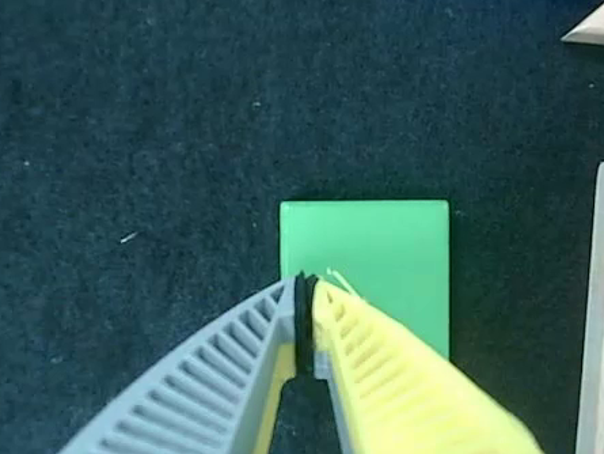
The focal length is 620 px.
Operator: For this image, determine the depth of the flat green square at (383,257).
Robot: Maybe 126 mm.
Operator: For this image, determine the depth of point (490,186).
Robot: Maybe 132 mm.
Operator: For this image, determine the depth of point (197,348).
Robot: Maybe 106 mm.
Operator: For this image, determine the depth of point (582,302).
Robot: Maybe 133 mm.
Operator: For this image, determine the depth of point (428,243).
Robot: Maybe 125 mm.
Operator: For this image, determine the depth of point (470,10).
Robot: Maybe 130 mm.
